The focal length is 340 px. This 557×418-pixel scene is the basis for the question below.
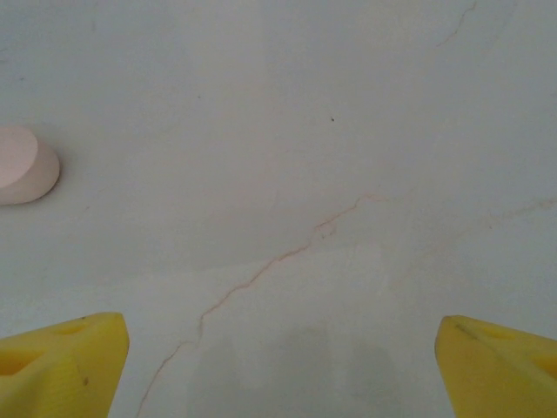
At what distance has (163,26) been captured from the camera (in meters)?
0.242

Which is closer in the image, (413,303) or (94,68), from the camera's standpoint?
(413,303)

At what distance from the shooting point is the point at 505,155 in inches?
7.42

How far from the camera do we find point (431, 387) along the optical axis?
0.148m

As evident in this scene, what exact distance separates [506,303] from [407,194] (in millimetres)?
69

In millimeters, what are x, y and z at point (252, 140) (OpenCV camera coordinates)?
(-13, -39, 201)

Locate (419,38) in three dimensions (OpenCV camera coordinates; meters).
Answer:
(0.095, -0.112, 0.225)

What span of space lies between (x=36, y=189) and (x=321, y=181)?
154mm

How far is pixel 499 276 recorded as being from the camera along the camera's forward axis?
164mm

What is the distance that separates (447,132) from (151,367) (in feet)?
0.655

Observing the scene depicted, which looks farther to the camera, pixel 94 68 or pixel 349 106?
pixel 94 68

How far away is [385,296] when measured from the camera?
0.536ft

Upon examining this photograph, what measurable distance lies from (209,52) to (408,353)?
21.5 cm

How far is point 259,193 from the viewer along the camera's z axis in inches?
7.38

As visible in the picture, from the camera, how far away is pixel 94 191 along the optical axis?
0.635ft

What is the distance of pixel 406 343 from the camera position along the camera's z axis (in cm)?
15.5

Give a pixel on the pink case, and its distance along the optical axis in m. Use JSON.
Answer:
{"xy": [22, 165], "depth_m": 0.174}

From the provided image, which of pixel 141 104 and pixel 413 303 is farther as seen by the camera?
pixel 141 104
